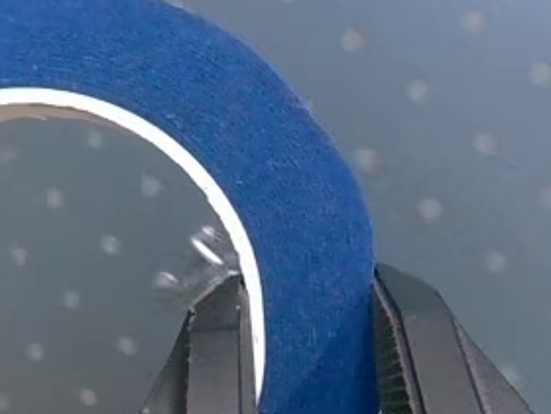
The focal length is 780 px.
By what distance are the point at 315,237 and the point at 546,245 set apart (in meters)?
0.182

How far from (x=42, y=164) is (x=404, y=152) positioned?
0.134m

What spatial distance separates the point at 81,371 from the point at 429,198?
15.2 cm

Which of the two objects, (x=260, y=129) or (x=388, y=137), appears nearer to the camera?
(x=260, y=129)

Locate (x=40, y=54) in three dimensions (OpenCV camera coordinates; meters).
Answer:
(-0.037, -0.024, 0.123)

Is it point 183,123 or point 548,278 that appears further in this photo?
point 548,278

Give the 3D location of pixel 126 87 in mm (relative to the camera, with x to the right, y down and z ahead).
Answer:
(-24, -19, 124)

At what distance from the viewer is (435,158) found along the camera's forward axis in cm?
27.8

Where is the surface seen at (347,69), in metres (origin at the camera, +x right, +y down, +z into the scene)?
(0.025, -0.048, 0.275)

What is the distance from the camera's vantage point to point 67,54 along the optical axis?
0.405 ft

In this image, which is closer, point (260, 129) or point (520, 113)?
point (260, 129)

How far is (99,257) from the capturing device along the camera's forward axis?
0.296m

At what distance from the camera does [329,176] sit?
0.124 metres

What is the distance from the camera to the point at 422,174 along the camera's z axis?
27.9 cm

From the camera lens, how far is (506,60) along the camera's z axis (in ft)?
0.887

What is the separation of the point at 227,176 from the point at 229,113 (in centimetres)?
1.0

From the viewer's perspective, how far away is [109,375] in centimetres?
30.6

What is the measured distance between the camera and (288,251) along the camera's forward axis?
0.122 m

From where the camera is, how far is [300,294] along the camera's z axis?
121mm
